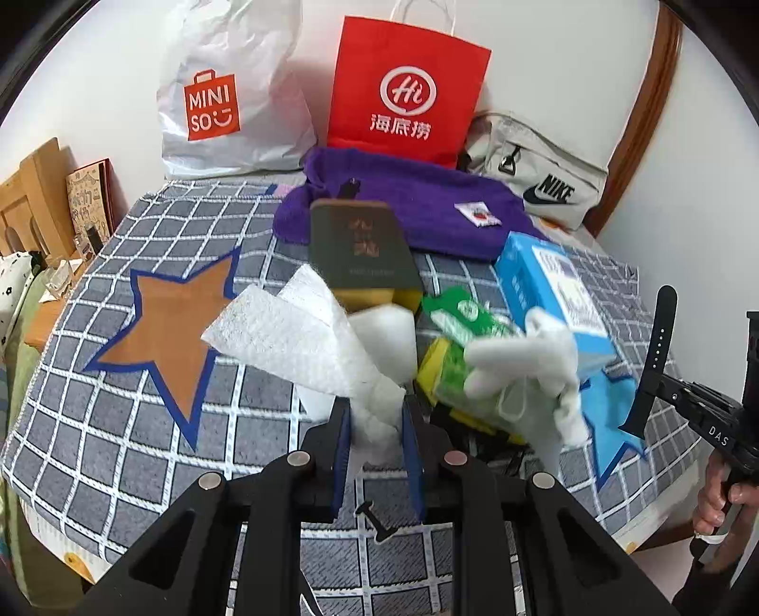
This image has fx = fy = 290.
- From this vantage point, how far off is the white plastic bag @ (233,112)?
- Approximately 27 cm
- From this vantage point, how far off is the red paper bag @ (407,84)?
- Approximately 32 cm
- From this vantage point, how far off is the dark green book @ (359,251)?
- Approximately 21 cm
- From this vantage point, how far off is the purple towel @ (422,193)?
- Approximately 42 cm
